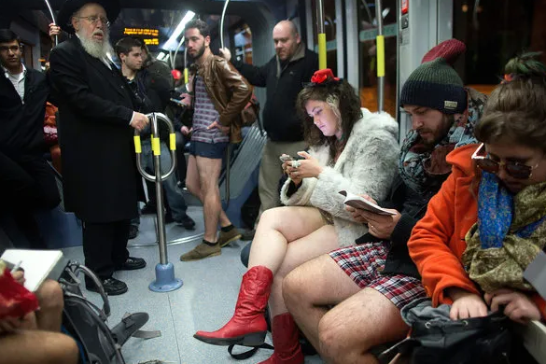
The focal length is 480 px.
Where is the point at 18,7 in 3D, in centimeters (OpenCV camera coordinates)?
(-230, -157, 437)

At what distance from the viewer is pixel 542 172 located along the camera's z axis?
123cm

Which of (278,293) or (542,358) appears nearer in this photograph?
(542,358)

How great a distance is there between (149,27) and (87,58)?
310 centimetres

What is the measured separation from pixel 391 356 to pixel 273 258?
0.81 m

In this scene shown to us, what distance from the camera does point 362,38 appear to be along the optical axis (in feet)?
13.4

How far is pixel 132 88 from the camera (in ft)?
11.1

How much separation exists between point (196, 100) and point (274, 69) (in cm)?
69

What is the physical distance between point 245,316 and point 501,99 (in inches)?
55.0

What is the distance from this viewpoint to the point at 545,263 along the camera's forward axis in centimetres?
104

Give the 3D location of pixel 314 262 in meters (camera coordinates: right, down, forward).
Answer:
(0.17, 0.33, 1.93)

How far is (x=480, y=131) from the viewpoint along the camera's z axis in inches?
49.3

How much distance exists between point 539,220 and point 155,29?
5.39 meters

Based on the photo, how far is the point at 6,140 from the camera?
11.0 feet

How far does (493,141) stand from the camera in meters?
1.23

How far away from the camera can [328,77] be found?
2.41 metres

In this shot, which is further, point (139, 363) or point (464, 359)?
point (139, 363)

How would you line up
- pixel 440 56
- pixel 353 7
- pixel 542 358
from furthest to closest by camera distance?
pixel 353 7 → pixel 440 56 → pixel 542 358

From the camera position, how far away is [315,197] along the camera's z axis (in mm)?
2239

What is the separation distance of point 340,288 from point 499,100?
92 centimetres

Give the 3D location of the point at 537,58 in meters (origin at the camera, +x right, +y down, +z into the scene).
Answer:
(0.74, -0.35, 1.33)

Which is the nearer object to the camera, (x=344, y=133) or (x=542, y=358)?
(x=542, y=358)

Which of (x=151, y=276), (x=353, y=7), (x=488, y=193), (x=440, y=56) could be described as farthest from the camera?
(x=353, y=7)
